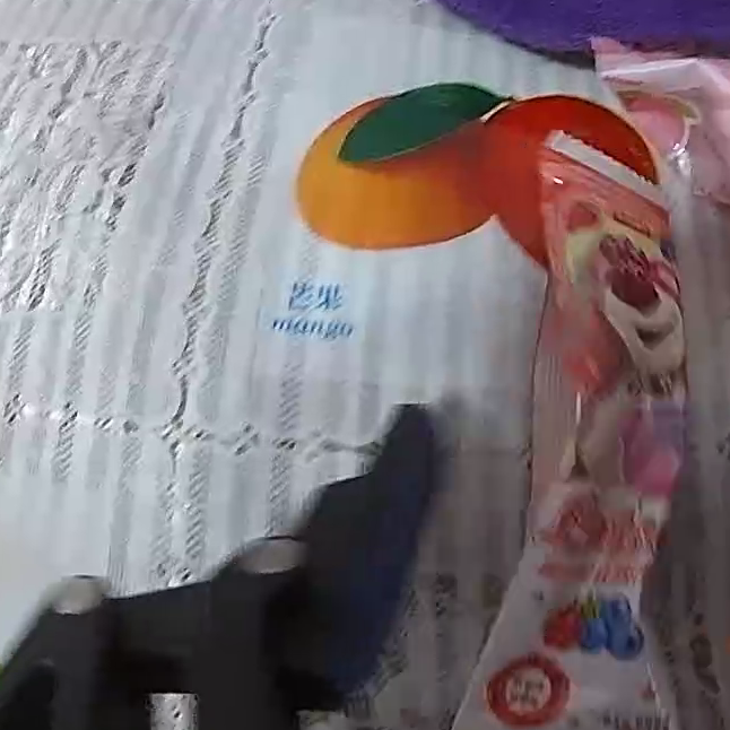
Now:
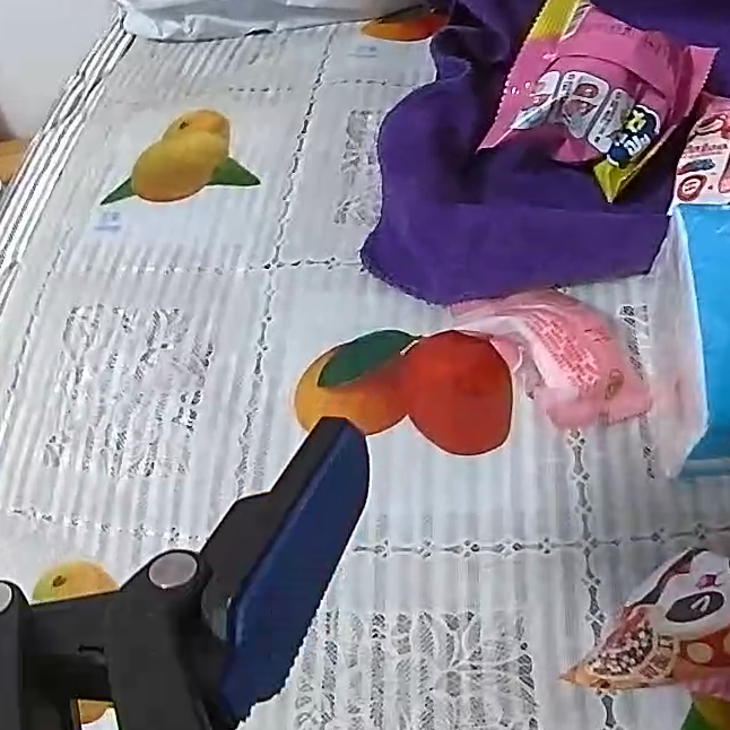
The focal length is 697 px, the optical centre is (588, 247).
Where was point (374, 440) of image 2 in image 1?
[438, 254]
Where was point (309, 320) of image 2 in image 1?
[328, 61]
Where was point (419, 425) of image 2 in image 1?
[515, 232]
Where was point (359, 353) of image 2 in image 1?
[411, 113]
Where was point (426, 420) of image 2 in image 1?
[526, 225]
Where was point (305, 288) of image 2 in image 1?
[326, 16]
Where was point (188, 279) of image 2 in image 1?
[139, 3]
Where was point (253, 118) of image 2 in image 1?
out of view
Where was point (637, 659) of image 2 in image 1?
out of view
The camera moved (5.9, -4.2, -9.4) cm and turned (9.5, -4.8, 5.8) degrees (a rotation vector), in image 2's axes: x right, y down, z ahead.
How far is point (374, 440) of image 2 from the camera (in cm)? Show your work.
Match in image 1: (438, 254)
Lens distortion: too large to triangulate
Depth ≈ 23.5 cm
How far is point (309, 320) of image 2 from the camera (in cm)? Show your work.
Match in image 1: (328, 61)
Lens distortion: too large to triangulate
Depth ≈ 26.2 cm
